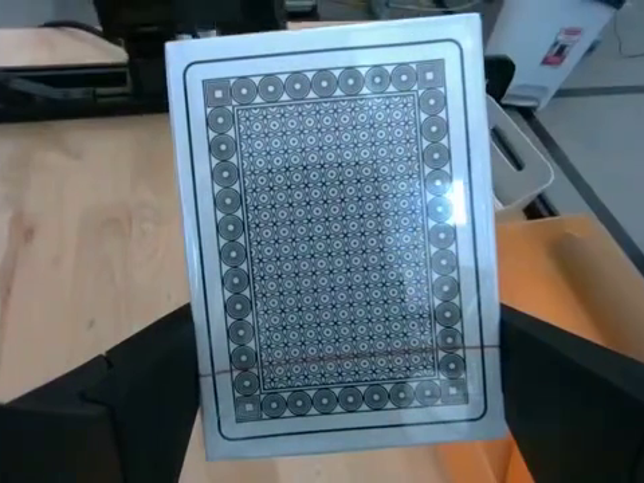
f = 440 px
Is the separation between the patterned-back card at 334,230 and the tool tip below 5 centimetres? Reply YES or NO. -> YES
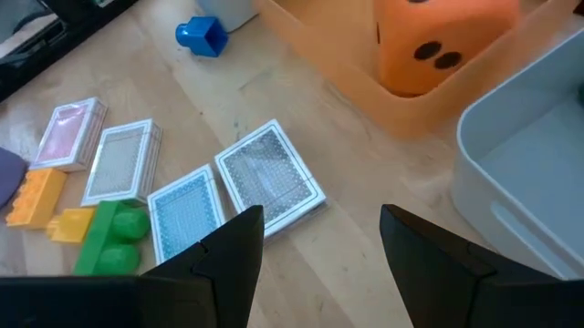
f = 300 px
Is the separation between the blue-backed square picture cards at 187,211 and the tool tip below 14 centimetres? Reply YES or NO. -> NO
